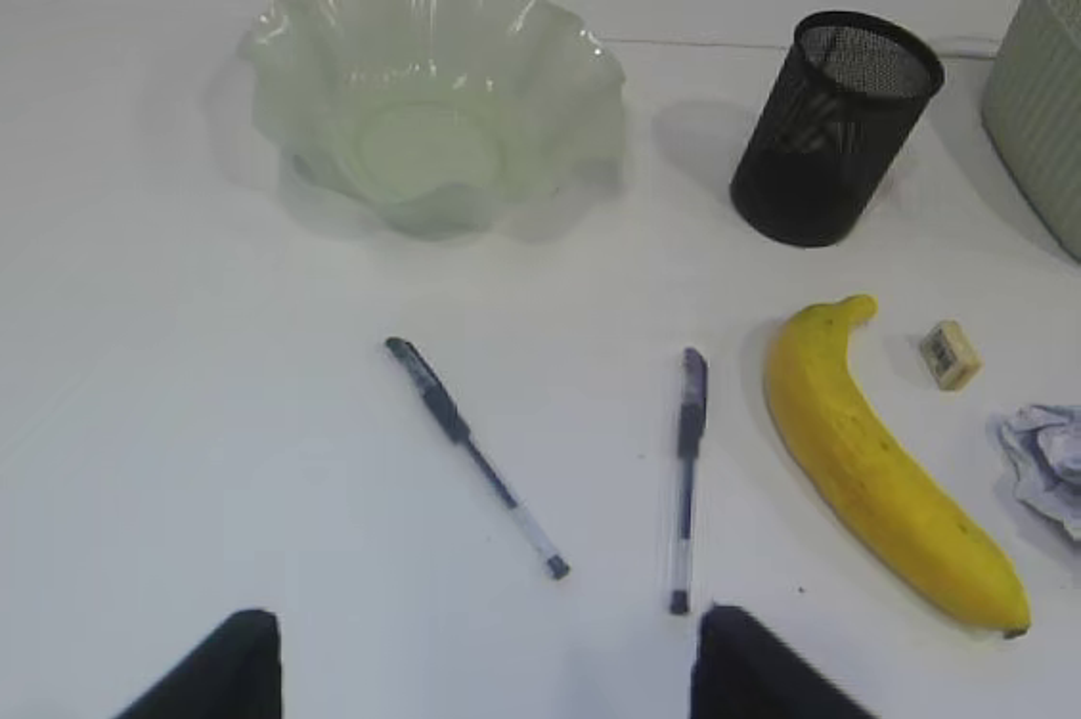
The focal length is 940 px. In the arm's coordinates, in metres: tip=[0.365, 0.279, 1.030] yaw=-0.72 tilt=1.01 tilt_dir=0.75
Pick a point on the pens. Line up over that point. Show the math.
Pens: at (683, 475)
Going straight down, the gripper lands: below the image
Error right in the image: about 0.142 m
Error up in the image: about 0.210 m
Image right, in the arm's axes = (cos(yaw), sin(yaw)) = (cos(-0.72), sin(-0.72)) = (0.752, -0.659)
Image up, in the arm's axes = (-sin(yaw), cos(yaw)) = (0.659, 0.752)
Move = error right * image right + error up * image up = 0.142 * (0.752, -0.659) + 0.210 * (0.659, 0.752) = (0.245, 0.064) m
Goal = tip + move = (0.365, 0.279) + (0.245, 0.064) = (0.610, 0.343) m
Distance to move = sqrt(0.245^2 + 0.064^2) = 0.253 m
Lined up already (within 0.02 m)? 0.253 >= 0.02, so no
